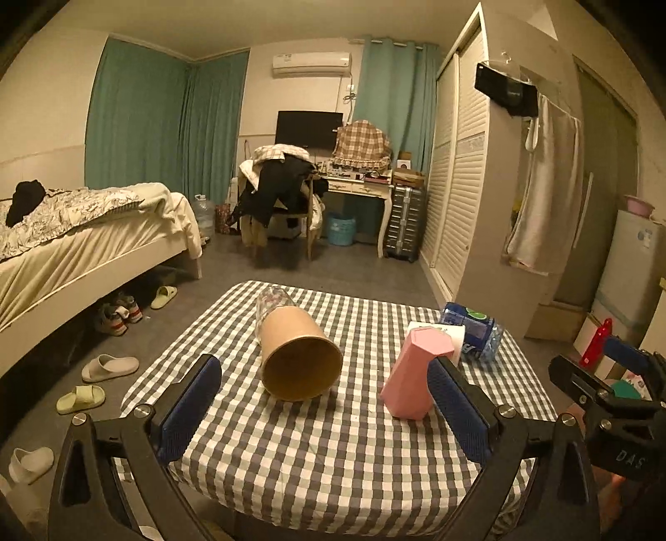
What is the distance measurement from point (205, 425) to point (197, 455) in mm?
39

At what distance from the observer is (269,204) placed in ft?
5.32

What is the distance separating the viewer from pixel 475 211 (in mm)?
1103

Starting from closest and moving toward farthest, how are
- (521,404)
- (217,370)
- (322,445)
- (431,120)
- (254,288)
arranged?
(217,370) → (322,445) → (521,404) → (254,288) → (431,120)

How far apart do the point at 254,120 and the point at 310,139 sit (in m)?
0.81

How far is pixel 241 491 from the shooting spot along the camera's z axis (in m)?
0.16

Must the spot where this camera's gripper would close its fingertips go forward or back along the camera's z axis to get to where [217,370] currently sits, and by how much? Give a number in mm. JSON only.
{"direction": "back", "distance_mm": 29}

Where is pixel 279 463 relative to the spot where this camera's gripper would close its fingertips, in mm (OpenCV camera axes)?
(-41, 128, 60)

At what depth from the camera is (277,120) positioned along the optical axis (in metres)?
2.44

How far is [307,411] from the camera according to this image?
25.5 centimetres

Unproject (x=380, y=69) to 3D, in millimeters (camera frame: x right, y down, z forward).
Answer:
(617, -2351, 2006)

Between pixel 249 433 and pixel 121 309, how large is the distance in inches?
48.12

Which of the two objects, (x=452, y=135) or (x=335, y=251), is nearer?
(x=452, y=135)

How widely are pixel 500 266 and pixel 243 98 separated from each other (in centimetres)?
323.5

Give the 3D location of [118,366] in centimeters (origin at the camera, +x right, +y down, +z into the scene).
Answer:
(-85.5, 34.2, 77.1)

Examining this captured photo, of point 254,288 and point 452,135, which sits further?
point 452,135

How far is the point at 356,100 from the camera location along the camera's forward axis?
2240 millimetres

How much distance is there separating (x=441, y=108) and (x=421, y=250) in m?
1.51

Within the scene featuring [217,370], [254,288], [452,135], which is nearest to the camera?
[217,370]

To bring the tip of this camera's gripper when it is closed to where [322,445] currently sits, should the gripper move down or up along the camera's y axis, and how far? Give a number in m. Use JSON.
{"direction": "down", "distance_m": 0.123}

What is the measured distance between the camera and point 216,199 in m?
3.06

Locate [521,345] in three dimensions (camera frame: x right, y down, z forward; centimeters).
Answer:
(122.5, 37.7, 120.7)

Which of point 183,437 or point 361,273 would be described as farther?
point 361,273

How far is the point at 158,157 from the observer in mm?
2484

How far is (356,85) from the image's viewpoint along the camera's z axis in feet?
7.10

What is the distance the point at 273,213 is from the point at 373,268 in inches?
37.27

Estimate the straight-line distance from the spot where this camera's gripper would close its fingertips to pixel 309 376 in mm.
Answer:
178
